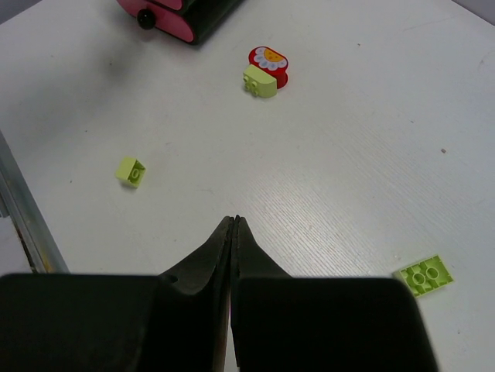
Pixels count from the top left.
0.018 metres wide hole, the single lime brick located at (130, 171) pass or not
nope
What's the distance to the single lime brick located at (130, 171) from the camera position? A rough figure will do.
40 centimetres
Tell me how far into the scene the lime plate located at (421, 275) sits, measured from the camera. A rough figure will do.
32 centimetres
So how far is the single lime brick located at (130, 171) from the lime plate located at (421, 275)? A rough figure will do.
37 centimetres
